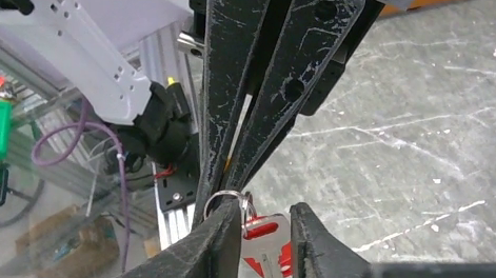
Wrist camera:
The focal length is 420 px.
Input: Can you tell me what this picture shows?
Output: A black robotic gripper holds a small red and pale object with a metal ring over a grey marble-patterned surface, with more robotic equipment and a purple cable on the left.
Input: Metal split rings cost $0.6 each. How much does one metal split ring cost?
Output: One metal split ring costs $0.6.
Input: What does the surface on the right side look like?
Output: It is a grey surface with a white-veined marble pattern.
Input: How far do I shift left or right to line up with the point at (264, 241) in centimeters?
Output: Close to 0.4cm left.
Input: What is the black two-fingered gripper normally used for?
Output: Gripping and picking up objects
